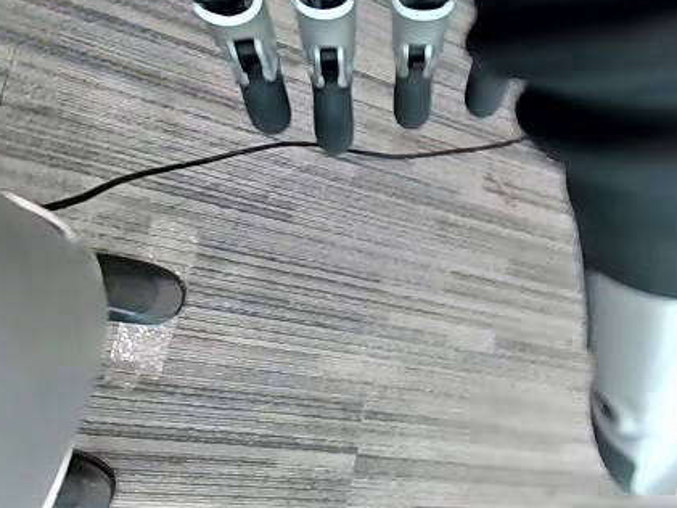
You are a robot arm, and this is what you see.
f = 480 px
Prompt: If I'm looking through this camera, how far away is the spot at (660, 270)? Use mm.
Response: 93 mm or so.

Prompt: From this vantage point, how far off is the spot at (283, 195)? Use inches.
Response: It's roughly 24.8 in from the lens.

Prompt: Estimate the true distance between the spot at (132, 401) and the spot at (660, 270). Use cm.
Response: Roughly 58.8 cm in a straight line.

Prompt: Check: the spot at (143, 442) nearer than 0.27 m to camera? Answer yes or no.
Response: No.

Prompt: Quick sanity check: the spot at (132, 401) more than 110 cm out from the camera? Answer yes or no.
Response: No.

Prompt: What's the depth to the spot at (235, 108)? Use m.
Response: The spot at (235, 108) sits about 0.609 m away.

